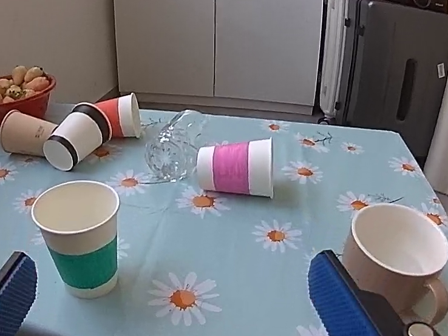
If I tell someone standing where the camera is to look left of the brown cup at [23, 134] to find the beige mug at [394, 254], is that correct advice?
no
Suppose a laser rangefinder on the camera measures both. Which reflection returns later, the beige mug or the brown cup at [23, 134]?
the brown cup
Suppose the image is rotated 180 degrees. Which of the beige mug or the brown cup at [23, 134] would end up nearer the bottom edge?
the brown cup
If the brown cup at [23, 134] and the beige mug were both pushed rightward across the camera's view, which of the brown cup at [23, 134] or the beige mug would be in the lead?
the beige mug
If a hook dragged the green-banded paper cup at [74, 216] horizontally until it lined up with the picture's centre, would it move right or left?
right
